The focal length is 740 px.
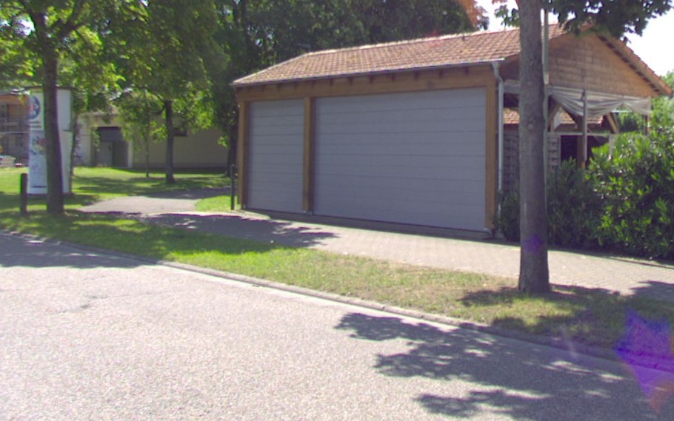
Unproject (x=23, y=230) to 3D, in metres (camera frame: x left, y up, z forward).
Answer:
(6.00, -0.31, 15.99)

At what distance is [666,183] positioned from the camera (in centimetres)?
986

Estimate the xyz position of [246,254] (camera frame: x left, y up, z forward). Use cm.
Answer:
(134, -63, 1199)

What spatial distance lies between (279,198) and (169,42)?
4308 mm

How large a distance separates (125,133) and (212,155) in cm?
1076

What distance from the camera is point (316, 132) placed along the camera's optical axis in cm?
1709

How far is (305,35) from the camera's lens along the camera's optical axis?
1331 inches

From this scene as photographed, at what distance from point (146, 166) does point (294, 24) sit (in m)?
18.9

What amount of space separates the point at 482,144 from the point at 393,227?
2837 millimetres

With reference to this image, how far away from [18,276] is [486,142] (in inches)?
290

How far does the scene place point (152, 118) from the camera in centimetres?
3981

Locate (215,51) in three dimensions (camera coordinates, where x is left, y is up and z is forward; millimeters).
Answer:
(2961, 3858, 18944)

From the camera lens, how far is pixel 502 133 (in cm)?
1283

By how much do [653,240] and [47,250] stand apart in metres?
9.67

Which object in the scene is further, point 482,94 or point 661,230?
point 482,94

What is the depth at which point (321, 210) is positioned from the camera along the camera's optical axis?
1708 centimetres

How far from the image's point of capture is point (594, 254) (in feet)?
36.2

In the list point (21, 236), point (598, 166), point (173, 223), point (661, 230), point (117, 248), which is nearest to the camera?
point (661, 230)

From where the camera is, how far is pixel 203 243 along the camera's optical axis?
1347 centimetres

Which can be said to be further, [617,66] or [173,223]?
[173,223]

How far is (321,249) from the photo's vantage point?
501 inches

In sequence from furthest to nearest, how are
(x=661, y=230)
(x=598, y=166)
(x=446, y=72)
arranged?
(x=446, y=72), (x=598, y=166), (x=661, y=230)

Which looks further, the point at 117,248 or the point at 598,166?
the point at 117,248
